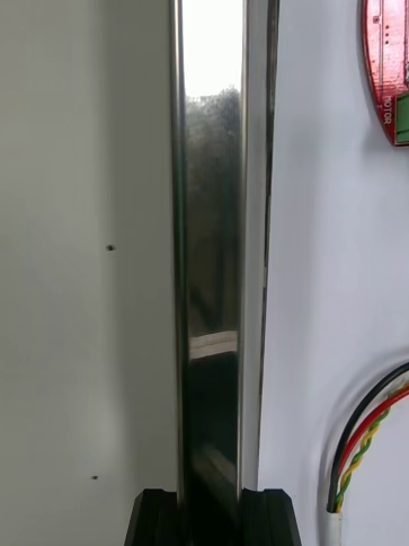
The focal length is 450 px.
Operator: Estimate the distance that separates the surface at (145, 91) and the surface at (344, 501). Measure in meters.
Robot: 0.135 metres
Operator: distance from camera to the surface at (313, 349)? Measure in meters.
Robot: 0.126 metres
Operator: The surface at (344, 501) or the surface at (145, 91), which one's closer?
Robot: The surface at (145, 91)
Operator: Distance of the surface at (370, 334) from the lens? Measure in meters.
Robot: 0.128 metres
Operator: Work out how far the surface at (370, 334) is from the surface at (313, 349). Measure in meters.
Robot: 0.017 metres
